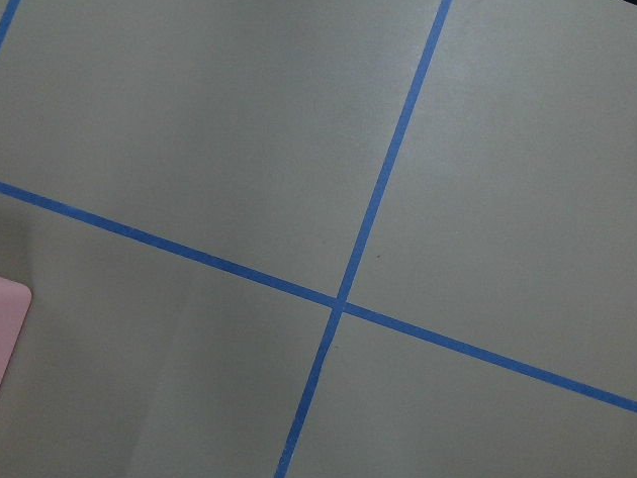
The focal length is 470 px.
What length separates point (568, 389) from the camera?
1.486ft

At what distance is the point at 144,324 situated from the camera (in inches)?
17.10

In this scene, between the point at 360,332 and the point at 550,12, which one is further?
the point at 550,12

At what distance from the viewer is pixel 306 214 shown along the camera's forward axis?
45.1cm

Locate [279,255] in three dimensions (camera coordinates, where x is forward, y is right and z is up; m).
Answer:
(0.447, -0.037, -0.016)

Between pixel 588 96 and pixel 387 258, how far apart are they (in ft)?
0.88

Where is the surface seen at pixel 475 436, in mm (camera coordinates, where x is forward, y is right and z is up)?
(444, 149, -188)

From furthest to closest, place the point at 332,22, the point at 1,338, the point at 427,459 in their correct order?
the point at 332,22 > the point at 427,459 > the point at 1,338

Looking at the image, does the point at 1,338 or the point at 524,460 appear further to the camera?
the point at 524,460

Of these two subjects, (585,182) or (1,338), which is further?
(585,182)

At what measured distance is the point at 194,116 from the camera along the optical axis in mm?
453

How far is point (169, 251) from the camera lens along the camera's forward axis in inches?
17.36

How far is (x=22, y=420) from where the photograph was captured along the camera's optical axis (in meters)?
0.42

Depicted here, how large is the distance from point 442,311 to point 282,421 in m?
0.18

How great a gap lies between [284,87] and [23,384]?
0.37 meters

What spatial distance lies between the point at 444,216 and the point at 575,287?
0.15 m

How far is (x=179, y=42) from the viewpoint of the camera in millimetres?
457

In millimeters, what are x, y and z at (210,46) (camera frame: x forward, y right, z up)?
(459, -106, 190)

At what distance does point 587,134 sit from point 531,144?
61 millimetres

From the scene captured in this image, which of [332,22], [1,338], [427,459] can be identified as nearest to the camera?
[1,338]

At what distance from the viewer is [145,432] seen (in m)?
0.43

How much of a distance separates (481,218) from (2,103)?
1.562 feet

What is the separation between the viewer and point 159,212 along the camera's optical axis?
0.44 m
